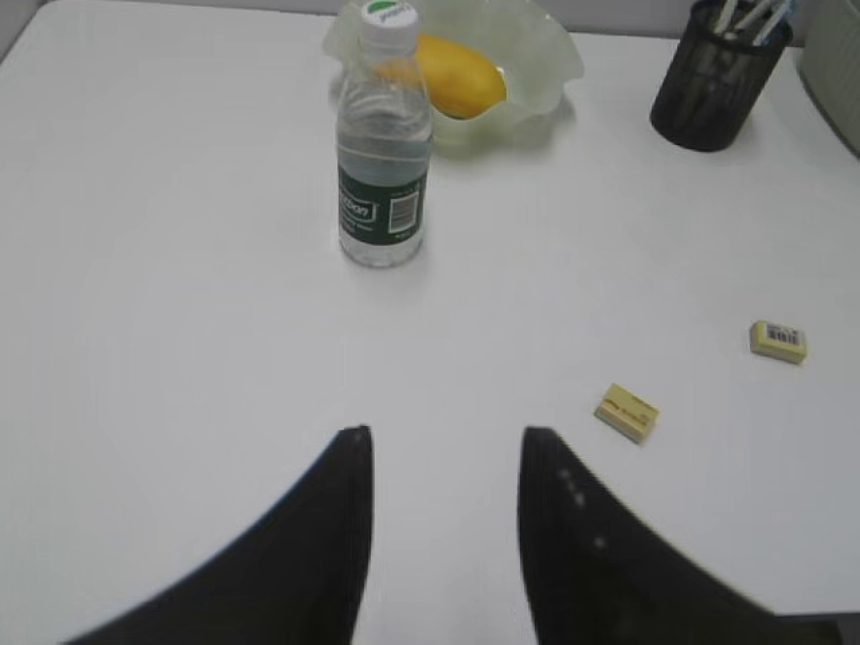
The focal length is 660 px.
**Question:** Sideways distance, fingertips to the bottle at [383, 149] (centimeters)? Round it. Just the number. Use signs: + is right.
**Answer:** -3

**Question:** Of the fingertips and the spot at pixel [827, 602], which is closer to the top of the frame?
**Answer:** The fingertips.

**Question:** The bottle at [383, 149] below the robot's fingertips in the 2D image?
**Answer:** No.

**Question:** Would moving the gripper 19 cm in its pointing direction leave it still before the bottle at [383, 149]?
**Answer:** Yes.

